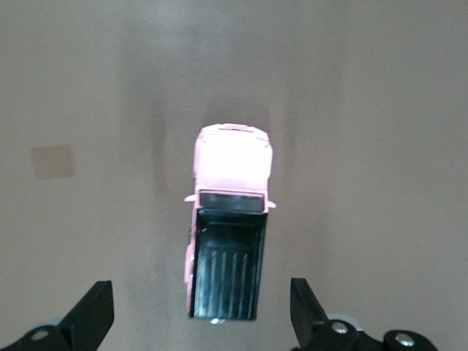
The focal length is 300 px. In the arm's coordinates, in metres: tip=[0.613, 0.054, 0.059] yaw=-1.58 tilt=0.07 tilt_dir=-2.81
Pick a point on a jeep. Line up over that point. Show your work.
Jeep: at (232, 216)
Going straight down, the gripper lands at: (204, 270)
Gap right in the picture ~ 0.018 m
Gap up in the picture ~ 0.033 m
Picture right, in the arm's axes = (cos(yaw), sin(yaw)) = (cos(-1.58), sin(-1.58)) = (-0.009, -1.000)
Picture up, in the arm's axes = (-sin(yaw), cos(yaw)) = (1.000, -0.009)
Move = gap right * picture right + gap up * picture up = 0.018 * (-0.009, -1.000) + 0.033 * (1.000, -0.009) = (0.033, -0.018) m
Target = tip + move = (0.613, 0.054) + (0.033, -0.018) = (0.646, 0.036) m
Length of the move = sqrt(0.033**2 + (-0.018)**2) = 0.038 m
Lined up before moving (within 0.02 m)? 0.038 >= 0.02, so no
